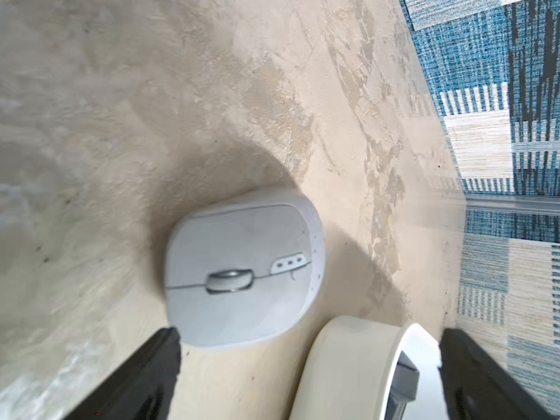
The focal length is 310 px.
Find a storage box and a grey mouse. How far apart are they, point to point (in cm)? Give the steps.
Storage box: at (344, 377), depth ≈ 18.4 cm
Grey mouse: at (243, 270), depth ≈ 12.5 cm
Offset across the image ≈ 9.2 cm
Depth offset = 18.4 − 12.5 = 5.9 cm
Total distance = √(offset across the image² + depth offset²) = √(9.2² + 5.9²) = 10.9 cm
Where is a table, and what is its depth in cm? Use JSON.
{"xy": [78, 93], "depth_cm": 10.3}
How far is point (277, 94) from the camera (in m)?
0.186
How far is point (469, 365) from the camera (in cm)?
8.3
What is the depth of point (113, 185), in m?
0.112
